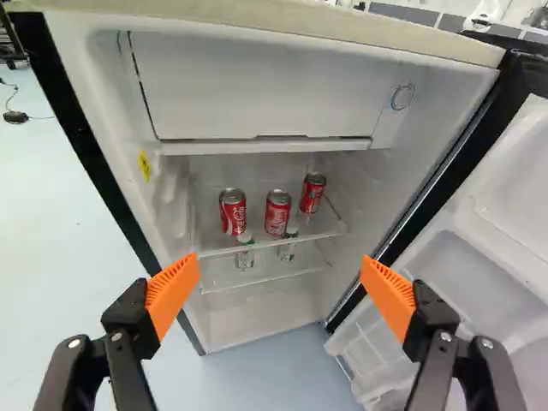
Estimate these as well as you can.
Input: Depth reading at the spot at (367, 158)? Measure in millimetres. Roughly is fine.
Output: 438 mm or so.
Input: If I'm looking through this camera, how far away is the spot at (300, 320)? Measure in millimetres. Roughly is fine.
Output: Depth: 724 mm.
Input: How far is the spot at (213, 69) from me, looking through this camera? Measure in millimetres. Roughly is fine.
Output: The camera is 219 mm from the spot at (213, 69).
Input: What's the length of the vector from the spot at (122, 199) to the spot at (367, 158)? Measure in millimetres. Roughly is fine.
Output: It comes to 432 mm.
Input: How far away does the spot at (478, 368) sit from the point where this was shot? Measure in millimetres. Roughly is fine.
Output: It's 92 mm away.
